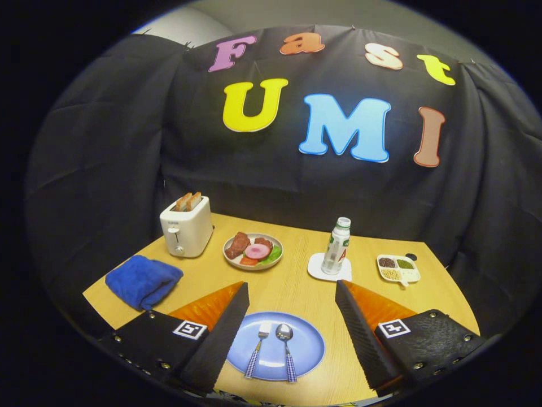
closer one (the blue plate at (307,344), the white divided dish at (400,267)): blue plate
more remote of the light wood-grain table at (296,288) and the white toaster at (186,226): white toaster
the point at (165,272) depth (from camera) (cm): 40.7
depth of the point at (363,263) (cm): 55.4
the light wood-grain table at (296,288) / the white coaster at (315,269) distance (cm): 11.1
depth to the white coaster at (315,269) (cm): 52.8
